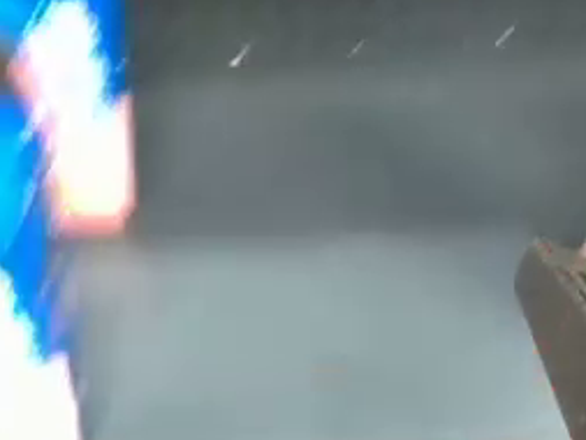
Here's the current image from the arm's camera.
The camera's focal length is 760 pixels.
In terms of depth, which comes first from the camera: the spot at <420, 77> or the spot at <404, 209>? That's the spot at <404, 209>.
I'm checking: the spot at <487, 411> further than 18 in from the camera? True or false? false
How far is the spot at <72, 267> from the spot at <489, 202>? Estimated: 8.6 in.
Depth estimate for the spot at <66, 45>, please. It's about 11.3 in away.
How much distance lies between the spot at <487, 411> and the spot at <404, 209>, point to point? Straight line: 4.8 in.
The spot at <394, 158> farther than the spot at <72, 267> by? About 3.6 in further away.
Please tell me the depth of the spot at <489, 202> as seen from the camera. 16.5 in.
